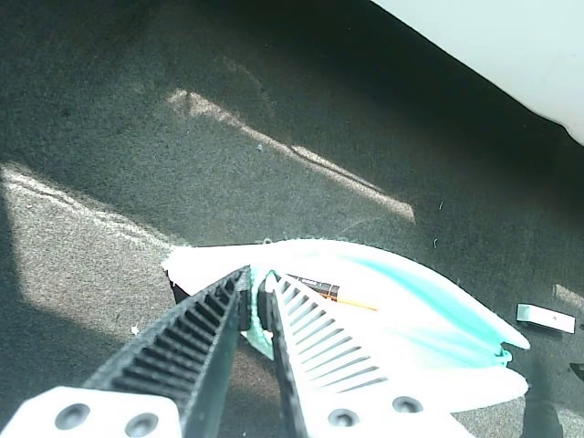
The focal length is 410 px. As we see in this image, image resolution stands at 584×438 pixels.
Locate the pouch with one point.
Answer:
(402, 320)

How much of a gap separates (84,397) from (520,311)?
387 millimetres

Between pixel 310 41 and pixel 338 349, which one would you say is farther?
pixel 310 41

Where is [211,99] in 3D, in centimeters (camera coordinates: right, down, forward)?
(-6.5, -10.6, 33.3)

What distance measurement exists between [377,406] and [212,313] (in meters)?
0.056

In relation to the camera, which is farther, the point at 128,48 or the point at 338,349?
the point at 128,48

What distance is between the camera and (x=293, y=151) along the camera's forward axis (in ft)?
1.128

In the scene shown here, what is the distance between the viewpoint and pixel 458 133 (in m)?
0.389

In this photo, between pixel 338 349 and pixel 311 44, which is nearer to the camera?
pixel 338 349

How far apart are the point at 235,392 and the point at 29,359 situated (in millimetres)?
139

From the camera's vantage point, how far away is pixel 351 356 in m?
0.098

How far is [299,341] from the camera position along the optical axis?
105mm

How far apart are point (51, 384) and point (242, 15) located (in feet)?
1.044

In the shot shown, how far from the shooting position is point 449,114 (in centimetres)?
39.0

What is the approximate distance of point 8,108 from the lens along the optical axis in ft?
0.966

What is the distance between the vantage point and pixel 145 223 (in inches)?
11.99

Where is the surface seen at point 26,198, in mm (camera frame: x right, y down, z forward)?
(-184, -23, 287)

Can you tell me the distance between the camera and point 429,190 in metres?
0.371
